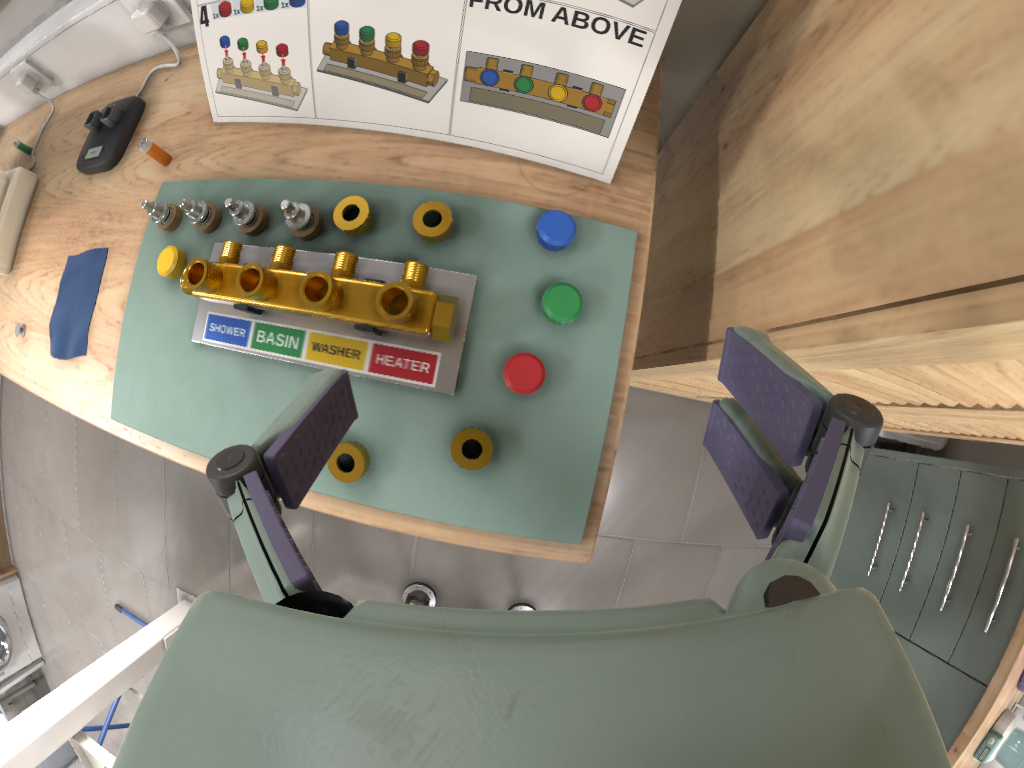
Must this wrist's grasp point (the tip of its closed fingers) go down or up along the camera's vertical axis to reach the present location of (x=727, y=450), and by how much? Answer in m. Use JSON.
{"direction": "down", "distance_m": 0.019}

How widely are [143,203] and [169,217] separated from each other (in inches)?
1.43

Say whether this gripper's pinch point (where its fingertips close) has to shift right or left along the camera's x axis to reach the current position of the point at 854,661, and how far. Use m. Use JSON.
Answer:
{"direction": "right", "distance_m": 0.027}

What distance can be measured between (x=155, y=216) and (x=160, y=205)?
0.45 inches

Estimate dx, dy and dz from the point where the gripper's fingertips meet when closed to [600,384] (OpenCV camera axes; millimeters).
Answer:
(61, -2, 183)

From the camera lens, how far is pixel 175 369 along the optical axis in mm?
297

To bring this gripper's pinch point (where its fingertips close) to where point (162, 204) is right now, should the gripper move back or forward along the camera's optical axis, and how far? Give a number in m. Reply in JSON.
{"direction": "forward", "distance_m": 0.143}

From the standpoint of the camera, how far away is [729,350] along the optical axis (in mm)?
116

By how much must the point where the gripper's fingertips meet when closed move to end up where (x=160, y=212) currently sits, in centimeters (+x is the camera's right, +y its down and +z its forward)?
(-34.1, -16.5, 14.0)

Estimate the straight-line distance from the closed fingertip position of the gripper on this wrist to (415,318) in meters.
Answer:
0.16

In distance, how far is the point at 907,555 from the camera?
0.64m

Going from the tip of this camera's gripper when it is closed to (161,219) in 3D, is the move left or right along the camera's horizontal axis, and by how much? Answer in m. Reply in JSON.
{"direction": "left", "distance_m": 0.341}

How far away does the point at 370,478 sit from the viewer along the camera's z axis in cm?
30.5

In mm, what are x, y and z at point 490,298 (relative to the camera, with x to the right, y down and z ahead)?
(-16, -65, 310)

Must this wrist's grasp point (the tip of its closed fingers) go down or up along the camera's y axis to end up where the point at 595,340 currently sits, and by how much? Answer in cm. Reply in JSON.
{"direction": "up", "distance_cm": 3.6}

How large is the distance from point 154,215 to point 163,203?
0.02 metres

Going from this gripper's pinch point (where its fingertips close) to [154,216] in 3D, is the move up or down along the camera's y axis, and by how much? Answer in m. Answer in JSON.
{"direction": "up", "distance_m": 0.161}

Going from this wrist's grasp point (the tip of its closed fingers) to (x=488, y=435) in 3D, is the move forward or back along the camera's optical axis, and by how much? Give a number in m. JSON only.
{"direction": "forward", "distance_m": 0.166}

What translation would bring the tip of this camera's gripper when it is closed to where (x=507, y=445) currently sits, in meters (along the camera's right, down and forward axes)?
(-0.010, 0.044, 0.180)

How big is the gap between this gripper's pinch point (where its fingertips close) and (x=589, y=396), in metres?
0.19
